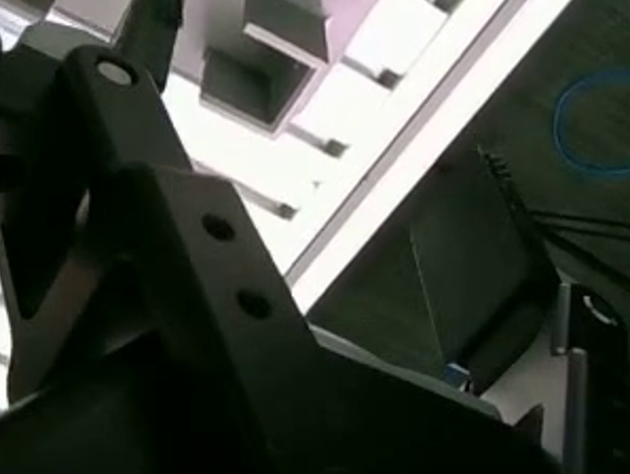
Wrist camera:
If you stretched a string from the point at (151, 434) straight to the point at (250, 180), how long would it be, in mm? 306 mm
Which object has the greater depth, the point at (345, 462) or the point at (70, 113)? the point at (70, 113)
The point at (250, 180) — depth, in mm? 376 mm
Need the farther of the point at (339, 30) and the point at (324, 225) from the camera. the point at (324, 225)
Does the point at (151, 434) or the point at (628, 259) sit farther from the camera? the point at (628, 259)
